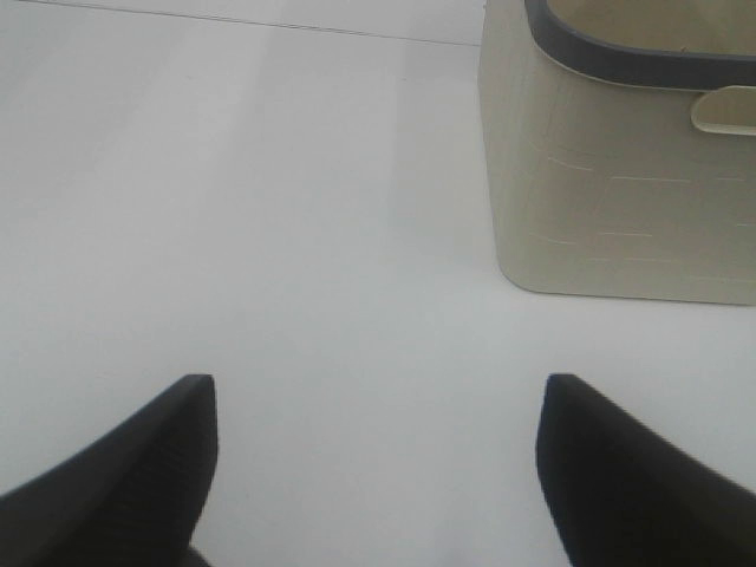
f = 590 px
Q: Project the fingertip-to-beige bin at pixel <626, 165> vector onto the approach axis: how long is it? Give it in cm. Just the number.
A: 23.4
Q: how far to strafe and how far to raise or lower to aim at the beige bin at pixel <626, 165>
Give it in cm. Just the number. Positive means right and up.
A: (14.7, 0.3)
